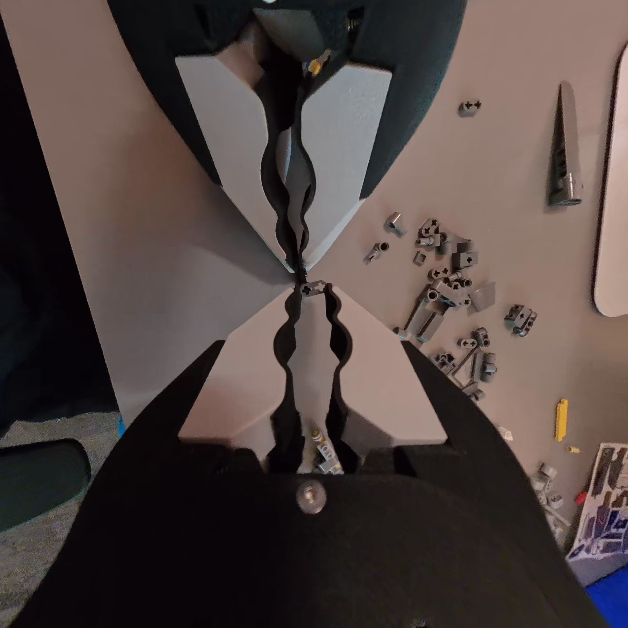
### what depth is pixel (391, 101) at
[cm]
approximately 7.7 centimeters

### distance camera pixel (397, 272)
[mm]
approximately 188 millimeters

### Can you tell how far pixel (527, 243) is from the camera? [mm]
approximately 213 millimeters

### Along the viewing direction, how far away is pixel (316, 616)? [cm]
approximately 3.7 centimeters

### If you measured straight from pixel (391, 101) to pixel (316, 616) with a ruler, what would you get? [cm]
approximately 11.4 centimeters

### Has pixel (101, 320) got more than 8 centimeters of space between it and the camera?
yes

